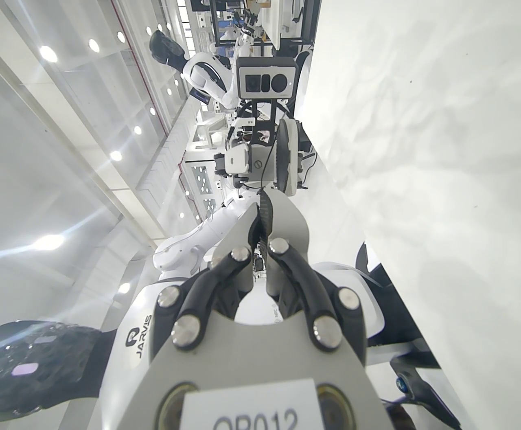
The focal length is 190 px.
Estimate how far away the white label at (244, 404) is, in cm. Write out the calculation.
Physical span ~ 3.2 cm
Edges: (183, 404), (318, 404)
Apparent span = 318 - 183 = 135 px
Depth = focal length * physical span / apparent span = 190 * 3.2 / 135 = 4.5 cm
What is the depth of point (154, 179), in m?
4.541
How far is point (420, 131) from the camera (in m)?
0.192
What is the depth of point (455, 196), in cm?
16.4
